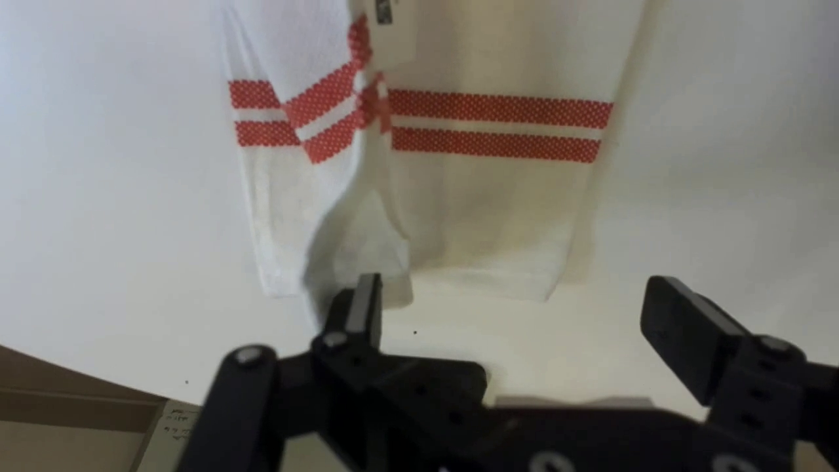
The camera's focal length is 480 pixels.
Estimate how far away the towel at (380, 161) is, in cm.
19.1
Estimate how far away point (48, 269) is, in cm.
22.6
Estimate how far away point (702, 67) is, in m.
0.176
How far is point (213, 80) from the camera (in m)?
0.175
